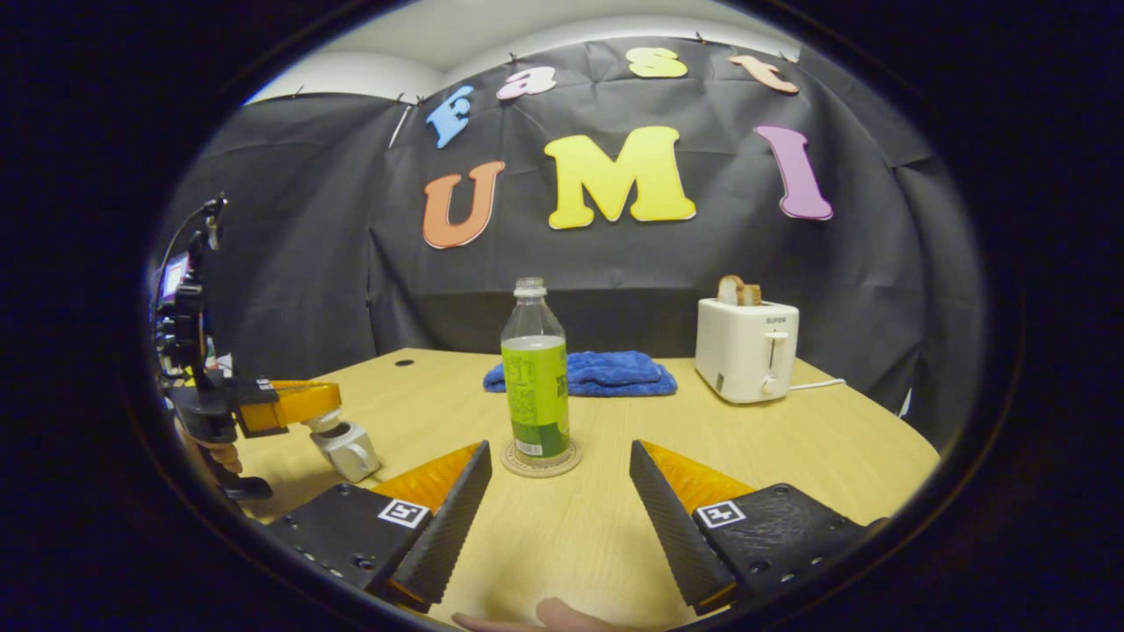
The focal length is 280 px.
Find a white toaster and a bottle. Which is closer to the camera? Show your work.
White toaster: pixel (747, 332), depth ≈ 31.8 cm
Bottle: pixel (532, 339), depth ≈ 24.1 cm
Comparison: 24.1 < 31.8
Answer: bottle
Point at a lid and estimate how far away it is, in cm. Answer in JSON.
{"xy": [529, 286], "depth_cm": 25.5}
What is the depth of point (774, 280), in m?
0.462
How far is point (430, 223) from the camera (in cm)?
84.3
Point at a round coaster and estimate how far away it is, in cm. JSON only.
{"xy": [529, 470], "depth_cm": 24.8}
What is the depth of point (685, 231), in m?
0.529
